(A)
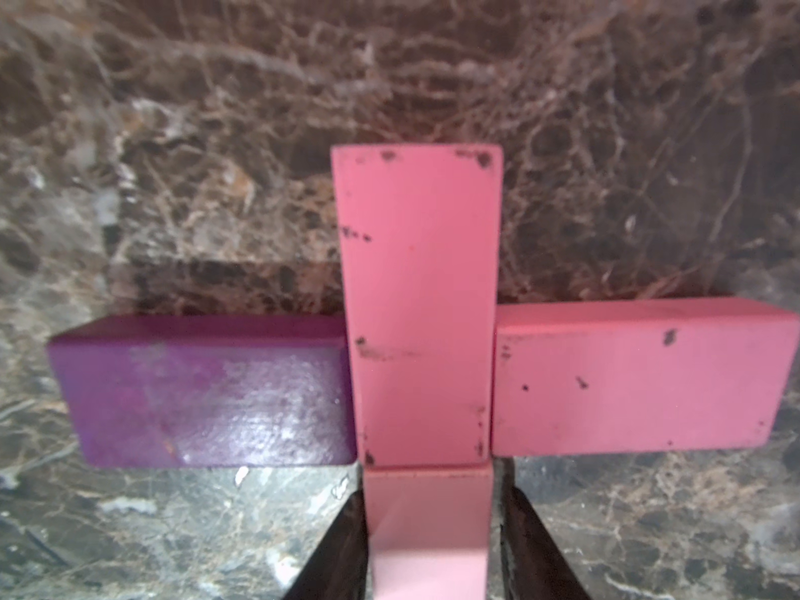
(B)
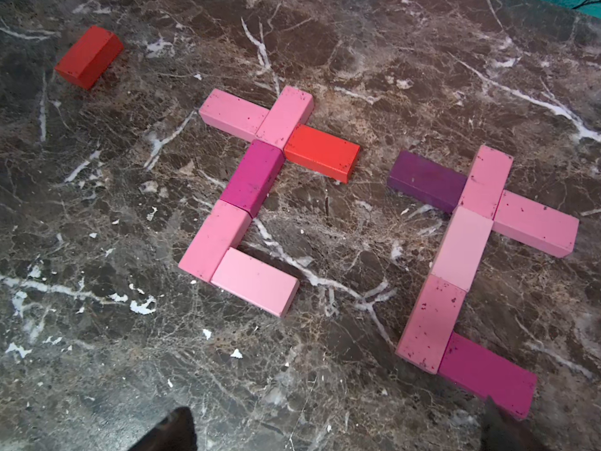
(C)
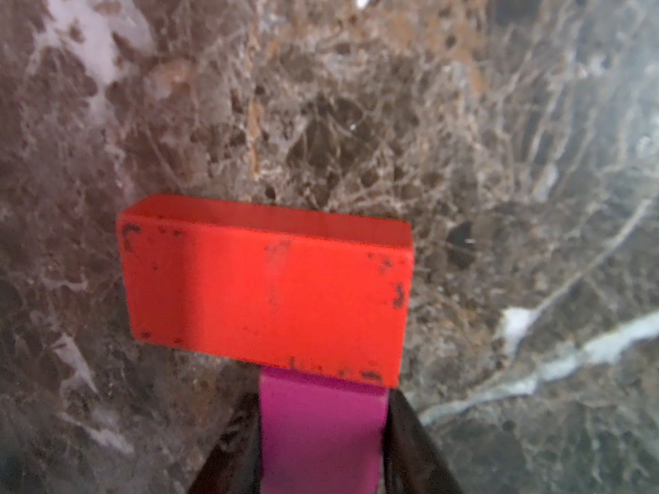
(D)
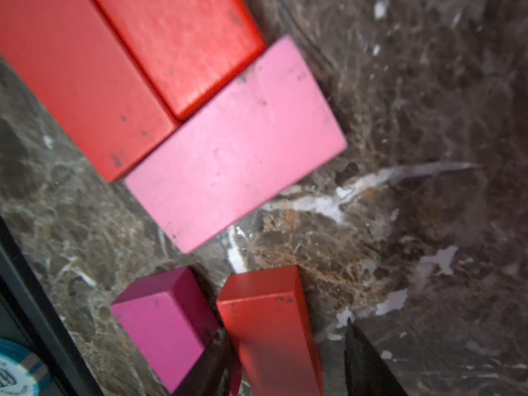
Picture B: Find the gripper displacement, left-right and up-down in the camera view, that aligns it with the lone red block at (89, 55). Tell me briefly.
Just 25.0 cm to the left and 12.4 cm up.
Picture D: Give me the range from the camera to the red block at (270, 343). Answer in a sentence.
Its depth is about 8.6 cm.
